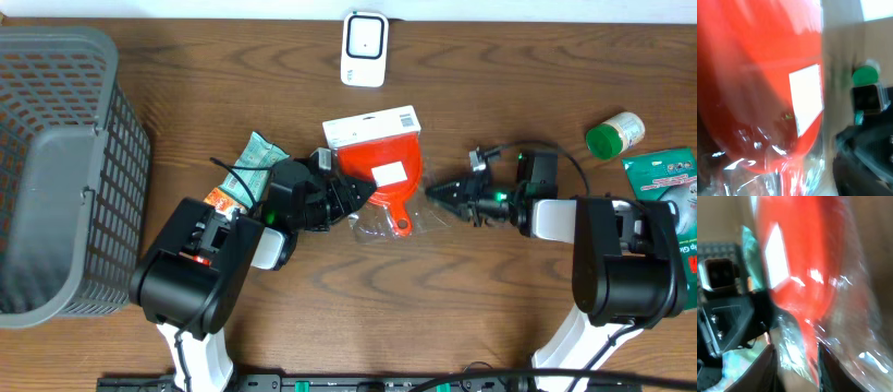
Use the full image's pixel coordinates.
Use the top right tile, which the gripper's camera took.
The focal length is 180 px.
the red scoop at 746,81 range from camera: 13.4 centimetres
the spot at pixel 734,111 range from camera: 12.3 centimetres
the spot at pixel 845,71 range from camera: 46.7 centimetres
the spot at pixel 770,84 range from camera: 16.4 centimetres
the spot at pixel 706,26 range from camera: 10.0 centimetres
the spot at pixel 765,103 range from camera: 15.7 centimetres
